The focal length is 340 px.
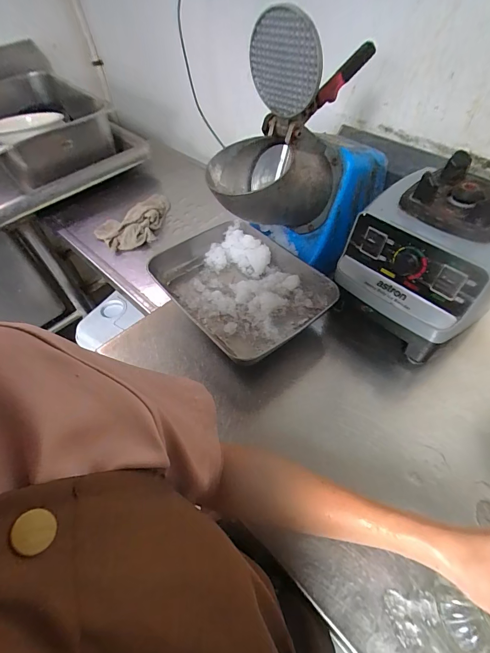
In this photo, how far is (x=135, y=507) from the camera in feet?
0.563

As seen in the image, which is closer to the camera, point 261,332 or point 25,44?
point 261,332

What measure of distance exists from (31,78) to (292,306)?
4.244 feet

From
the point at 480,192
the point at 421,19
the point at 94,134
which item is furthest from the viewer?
the point at 94,134

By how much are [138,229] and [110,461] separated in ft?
2.429

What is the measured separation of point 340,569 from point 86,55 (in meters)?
1.922

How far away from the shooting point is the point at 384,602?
33.3 centimetres

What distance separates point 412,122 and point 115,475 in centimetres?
75.6

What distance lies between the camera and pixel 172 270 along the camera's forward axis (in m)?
0.584

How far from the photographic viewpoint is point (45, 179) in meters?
0.913

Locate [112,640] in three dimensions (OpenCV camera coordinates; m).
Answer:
(-0.051, 0.122, 0.133)

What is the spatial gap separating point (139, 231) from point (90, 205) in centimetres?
24.9

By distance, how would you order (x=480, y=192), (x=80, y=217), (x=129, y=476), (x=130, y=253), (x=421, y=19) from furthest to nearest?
(x=80, y=217), (x=130, y=253), (x=421, y=19), (x=480, y=192), (x=129, y=476)

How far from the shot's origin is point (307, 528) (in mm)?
314

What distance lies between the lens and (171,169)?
3.637 feet

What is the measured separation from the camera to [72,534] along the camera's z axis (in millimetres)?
142

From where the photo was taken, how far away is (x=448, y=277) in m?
0.415

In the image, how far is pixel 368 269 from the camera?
47.5cm

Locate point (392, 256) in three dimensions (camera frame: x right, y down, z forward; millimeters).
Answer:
(194, -92, 452)

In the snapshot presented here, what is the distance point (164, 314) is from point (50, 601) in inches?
18.83

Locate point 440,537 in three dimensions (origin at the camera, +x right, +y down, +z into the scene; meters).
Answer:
(0.153, 0.166, 0.269)

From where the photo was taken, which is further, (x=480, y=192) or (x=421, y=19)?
(x=421, y=19)

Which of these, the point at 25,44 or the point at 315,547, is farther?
the point at 25,44
